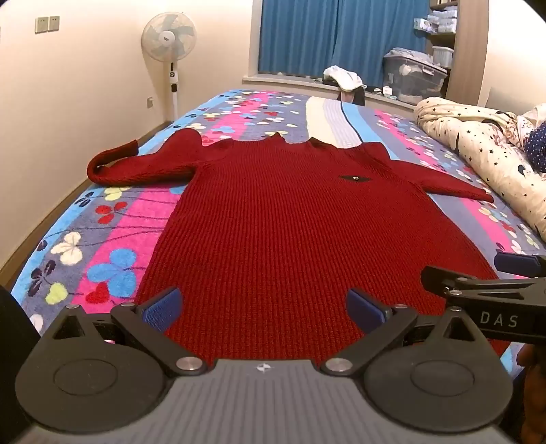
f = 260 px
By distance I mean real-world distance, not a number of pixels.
(1) Distance of the spot at pixel (59, 181) relative to the spot at pixel (347, 39)?
Solution: ~2.75 metres
(2) Estimate the camera's range to the spot at pixel (388, 39).
Solution: Looks like 1.89 metres.
(3) What's the camera depth reading for the spot at pixel (315, 98)?
Solution: Maybe 1.46 metres.
